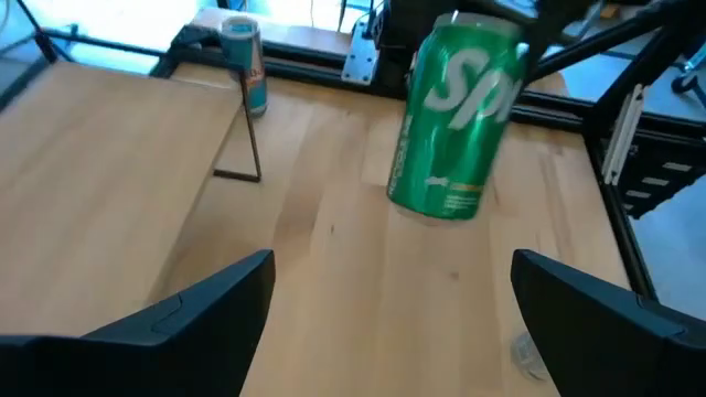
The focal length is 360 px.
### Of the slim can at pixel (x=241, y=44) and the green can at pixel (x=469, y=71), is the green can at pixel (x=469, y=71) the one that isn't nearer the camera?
no

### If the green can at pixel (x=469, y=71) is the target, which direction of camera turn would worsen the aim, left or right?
left

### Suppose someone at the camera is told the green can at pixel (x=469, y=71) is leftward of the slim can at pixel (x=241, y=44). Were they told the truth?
no

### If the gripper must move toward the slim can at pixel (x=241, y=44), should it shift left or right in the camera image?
left

